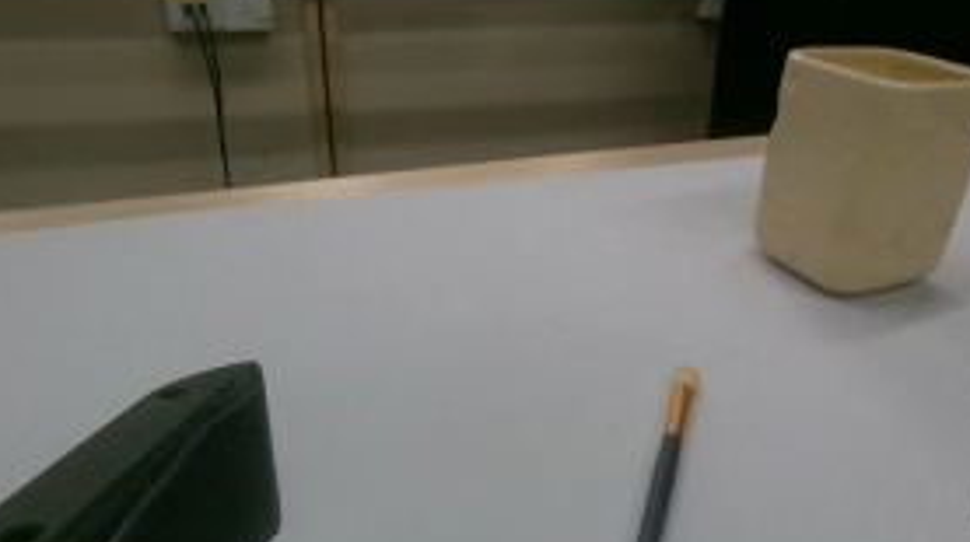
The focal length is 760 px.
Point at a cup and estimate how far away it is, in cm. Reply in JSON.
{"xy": [884, 110], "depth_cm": 34.3}
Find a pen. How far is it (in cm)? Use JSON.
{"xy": [688, 382], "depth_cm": 30.4}
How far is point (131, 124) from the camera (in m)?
1.308
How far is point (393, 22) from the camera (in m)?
1.468
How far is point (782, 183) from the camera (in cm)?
39.9
